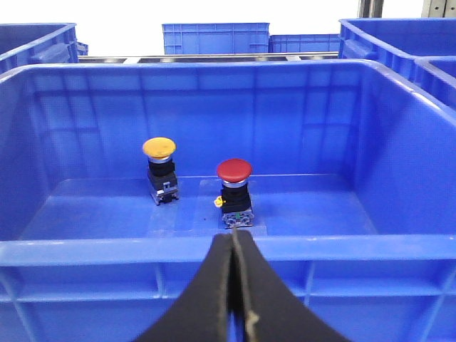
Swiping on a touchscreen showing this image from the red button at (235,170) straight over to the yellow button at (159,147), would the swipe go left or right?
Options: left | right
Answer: left
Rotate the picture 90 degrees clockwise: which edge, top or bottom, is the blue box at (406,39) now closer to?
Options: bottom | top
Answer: bottom
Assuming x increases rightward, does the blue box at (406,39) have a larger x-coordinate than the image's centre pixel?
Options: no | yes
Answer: yes
